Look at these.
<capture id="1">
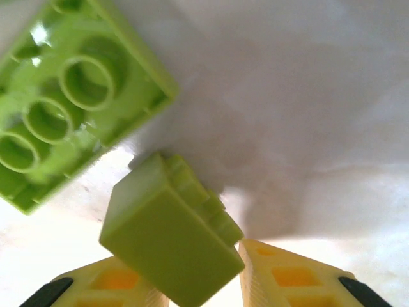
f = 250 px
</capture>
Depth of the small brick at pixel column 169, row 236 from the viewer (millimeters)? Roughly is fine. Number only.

57

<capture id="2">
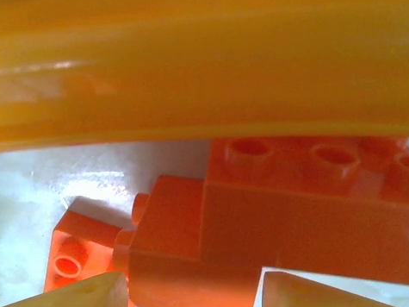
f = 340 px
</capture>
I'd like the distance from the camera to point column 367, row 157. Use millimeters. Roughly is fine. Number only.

72

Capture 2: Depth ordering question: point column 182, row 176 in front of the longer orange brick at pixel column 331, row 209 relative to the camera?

no

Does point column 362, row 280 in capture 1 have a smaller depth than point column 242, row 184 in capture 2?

no

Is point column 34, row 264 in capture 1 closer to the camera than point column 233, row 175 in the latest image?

no

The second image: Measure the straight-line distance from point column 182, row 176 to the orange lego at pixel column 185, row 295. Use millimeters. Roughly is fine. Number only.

33

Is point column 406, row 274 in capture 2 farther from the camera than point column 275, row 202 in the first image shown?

no

